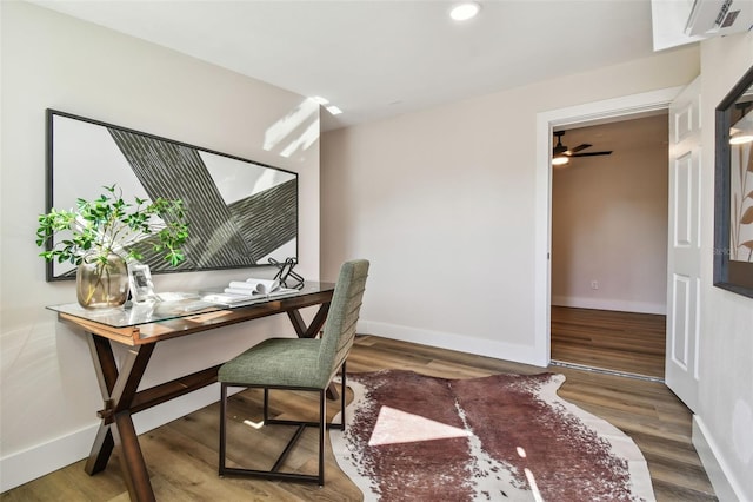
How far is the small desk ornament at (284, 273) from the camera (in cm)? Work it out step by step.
Endpoints: (273, 279), (304, 279)
True size ≈ 22.3 cm
Size in pixels = 304 - 273 = 31 px
Focal length ≈ 340 px
Depth = focal length * true size / size in pixels = 340 * 22.3 / 31 = 244.6 cm
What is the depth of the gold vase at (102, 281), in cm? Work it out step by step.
Endpoints: (110, 254), (110, 307)
True size ≈ 23.9 cm
Size in pixels = 307 - 254 = 53 px
Depth = focal length * true size / size in pixels = 340 * 23.9 / 53 = 153.3 cm
